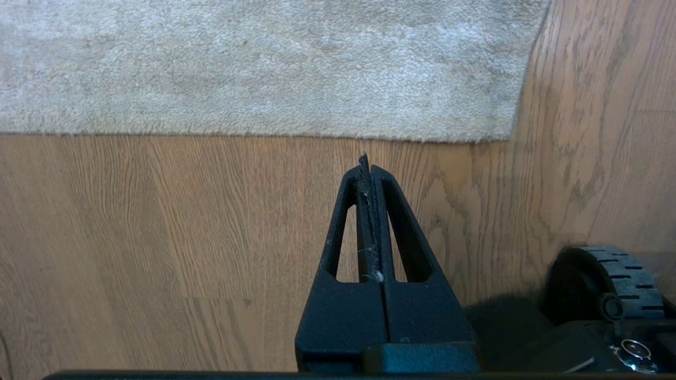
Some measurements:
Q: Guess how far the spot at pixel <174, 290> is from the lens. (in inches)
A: 22.6 in.
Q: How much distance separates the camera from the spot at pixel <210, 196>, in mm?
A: 496 mm.
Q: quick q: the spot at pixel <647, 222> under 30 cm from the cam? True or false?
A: False.
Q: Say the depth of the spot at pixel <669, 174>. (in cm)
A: 46.1 cm.
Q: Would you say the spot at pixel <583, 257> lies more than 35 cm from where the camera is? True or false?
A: True.
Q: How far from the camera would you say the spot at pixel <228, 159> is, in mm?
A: 472 mm.
